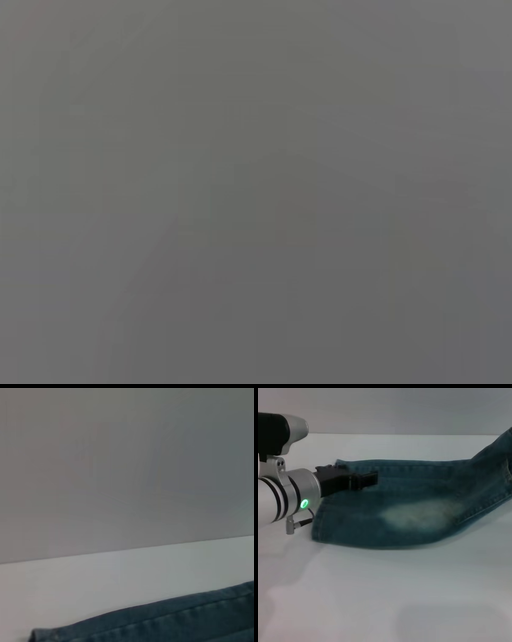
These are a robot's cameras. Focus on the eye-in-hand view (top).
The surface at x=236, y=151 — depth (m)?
Roughly 0.40 metres.
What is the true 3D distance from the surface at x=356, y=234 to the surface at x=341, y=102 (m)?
Roughly 0.05 metres.
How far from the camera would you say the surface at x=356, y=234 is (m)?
Roughly 0.39 metres.
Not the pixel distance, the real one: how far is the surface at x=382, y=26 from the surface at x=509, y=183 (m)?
Roughly 0.07 metres.
